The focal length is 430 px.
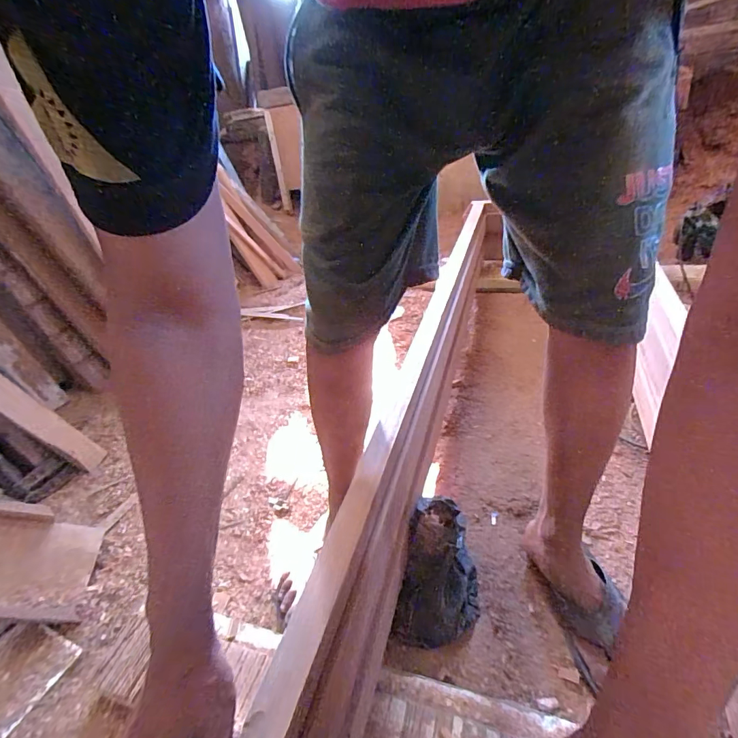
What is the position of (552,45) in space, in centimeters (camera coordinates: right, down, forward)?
(17.3, -30.5, 40.4)

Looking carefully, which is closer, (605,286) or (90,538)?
(605,286)

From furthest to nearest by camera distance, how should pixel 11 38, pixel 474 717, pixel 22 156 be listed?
pixel 22 156 → pixel 474 717 → pixel 11 38

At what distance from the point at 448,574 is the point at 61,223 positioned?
4.725ft

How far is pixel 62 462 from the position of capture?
1057 mm

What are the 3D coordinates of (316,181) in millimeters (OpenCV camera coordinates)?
(-59, -213, 487)

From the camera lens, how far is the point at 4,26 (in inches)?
6.91

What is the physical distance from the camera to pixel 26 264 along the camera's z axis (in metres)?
1.334

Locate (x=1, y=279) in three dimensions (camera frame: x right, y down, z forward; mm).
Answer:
(-1102, -268, 1284)

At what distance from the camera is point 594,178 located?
1.382 ft

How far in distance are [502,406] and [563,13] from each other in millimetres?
830

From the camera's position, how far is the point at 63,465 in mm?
1053

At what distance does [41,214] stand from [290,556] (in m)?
1.258

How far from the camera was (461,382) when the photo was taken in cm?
117.6

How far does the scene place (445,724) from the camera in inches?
20.13

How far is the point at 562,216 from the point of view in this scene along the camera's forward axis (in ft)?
1.468

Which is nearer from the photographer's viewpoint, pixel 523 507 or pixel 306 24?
pixel 306 24

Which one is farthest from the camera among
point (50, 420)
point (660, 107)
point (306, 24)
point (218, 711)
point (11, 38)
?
point (50, 420)

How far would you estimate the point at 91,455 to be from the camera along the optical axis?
108.0cm

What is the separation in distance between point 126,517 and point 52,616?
0.227 m

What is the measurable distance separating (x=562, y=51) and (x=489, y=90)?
7.0 cm

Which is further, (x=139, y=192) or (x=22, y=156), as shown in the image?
(x=22, y=156)

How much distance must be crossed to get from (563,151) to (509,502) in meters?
0.621
